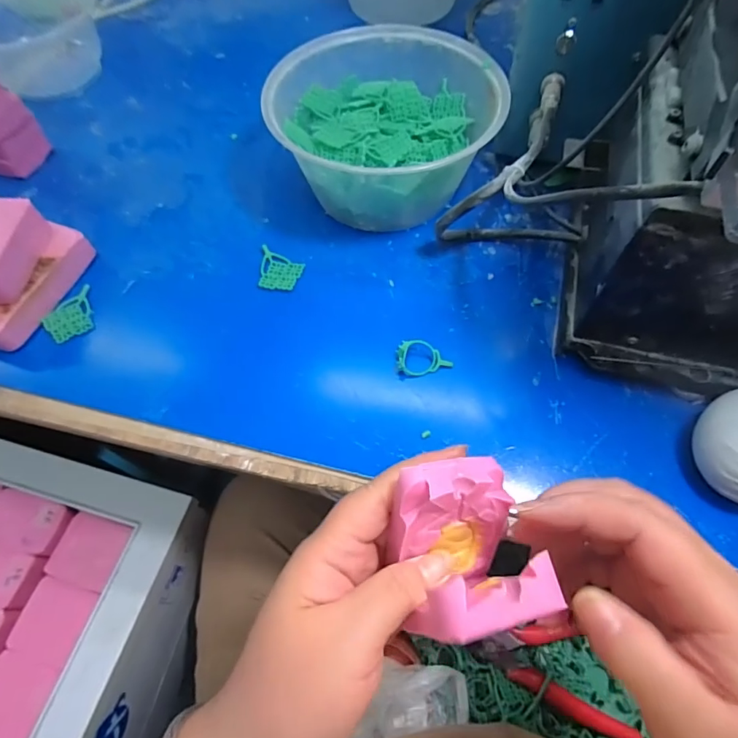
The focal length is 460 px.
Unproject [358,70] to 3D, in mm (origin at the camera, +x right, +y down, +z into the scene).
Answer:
(-9, -240, 372)

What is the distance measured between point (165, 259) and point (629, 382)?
0.338 metres

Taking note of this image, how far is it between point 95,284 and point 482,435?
0.296 m

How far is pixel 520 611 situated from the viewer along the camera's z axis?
0.152m

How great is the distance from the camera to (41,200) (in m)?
0.384

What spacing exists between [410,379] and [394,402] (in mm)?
19

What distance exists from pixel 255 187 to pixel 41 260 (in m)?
0.166

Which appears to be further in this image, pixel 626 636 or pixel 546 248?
pixel 546 248

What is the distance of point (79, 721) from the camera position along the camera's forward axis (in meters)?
0.343

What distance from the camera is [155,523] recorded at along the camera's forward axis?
0.412 meters

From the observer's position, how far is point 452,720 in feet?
0.989

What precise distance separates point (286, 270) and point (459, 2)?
15.51 inches

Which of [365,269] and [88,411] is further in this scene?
[365,269]

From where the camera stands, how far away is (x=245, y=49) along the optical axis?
48.8 cm

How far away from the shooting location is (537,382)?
29.3 cm

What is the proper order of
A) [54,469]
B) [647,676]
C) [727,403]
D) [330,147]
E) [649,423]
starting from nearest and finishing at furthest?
[647,676], [727,403], [649,423], [330,147], [54,469]

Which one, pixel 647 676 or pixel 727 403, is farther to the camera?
pixel 727 403

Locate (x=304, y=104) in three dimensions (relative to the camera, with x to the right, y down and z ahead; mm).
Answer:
(-50, -203, 355)

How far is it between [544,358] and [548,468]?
0.074 metres

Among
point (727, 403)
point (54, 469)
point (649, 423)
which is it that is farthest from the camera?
point (54, 469)

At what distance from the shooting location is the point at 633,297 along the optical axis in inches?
9.73

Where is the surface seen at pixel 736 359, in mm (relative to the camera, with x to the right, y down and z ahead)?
(215, -6, 270)

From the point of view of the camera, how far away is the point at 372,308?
1.072 feet
